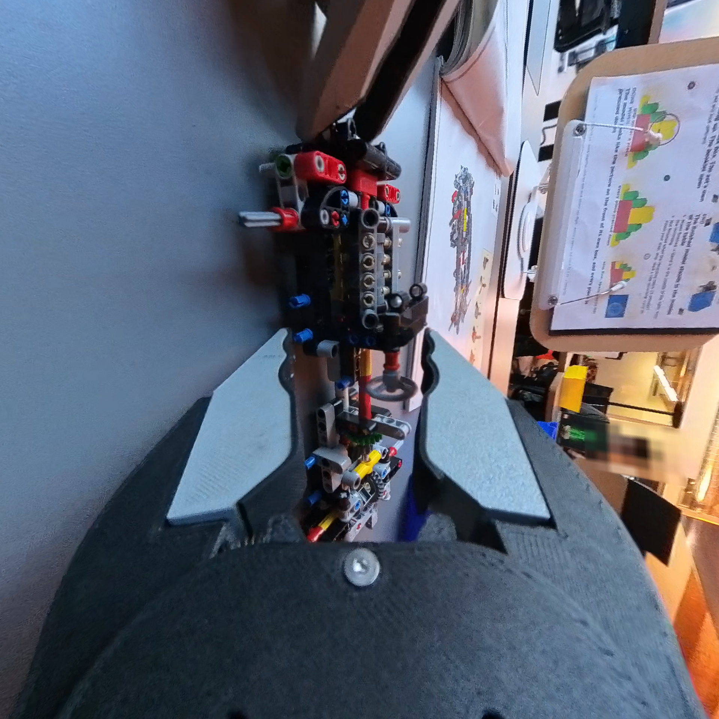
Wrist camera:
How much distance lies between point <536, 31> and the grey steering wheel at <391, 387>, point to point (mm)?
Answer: 576
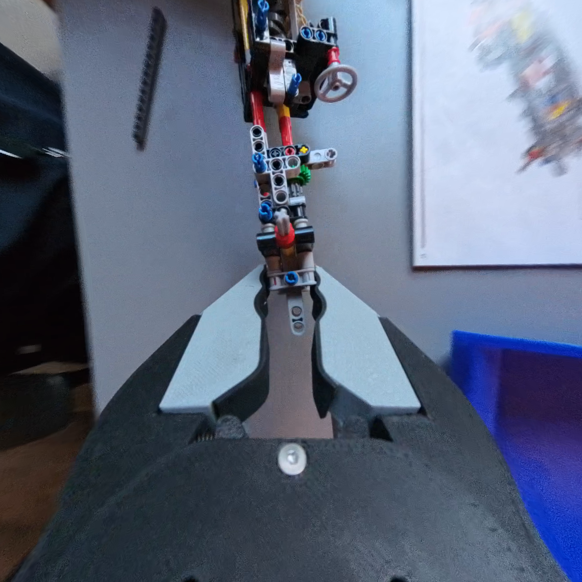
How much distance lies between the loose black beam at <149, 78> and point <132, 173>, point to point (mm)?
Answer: 86
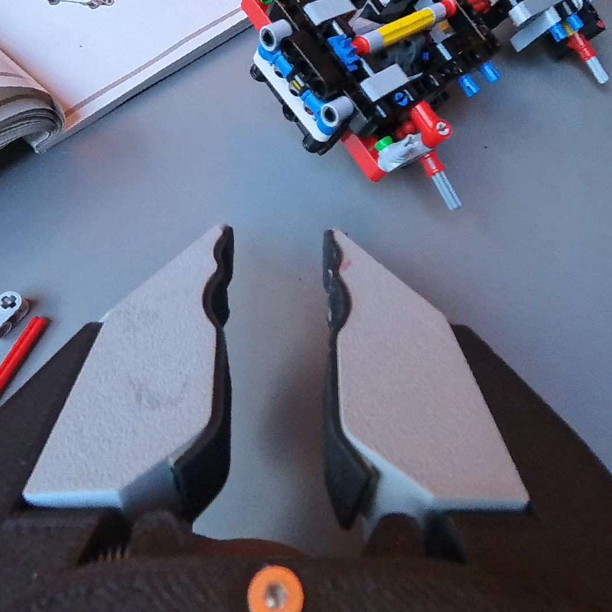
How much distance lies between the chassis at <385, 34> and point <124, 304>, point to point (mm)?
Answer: 134
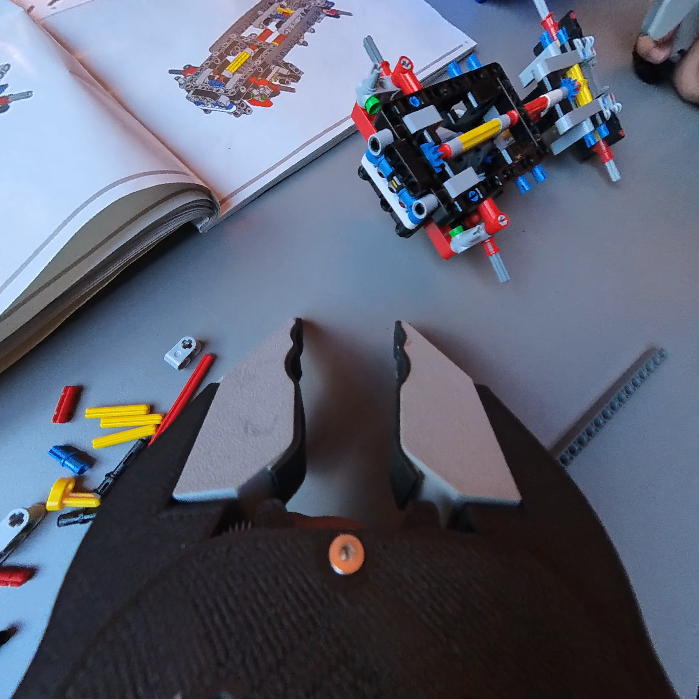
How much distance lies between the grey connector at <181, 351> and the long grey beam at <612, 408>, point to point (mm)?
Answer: 234
